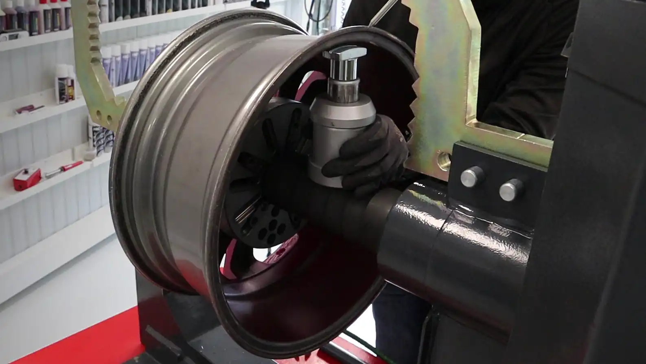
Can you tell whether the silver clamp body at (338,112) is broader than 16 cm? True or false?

false

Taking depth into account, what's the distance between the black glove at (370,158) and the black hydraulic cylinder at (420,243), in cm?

15.6 cm

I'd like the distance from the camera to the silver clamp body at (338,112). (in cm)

120.6 cm

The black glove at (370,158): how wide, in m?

0.106 m

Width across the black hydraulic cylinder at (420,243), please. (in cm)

13.9 cm

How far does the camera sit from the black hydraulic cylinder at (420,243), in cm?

111.1 cm

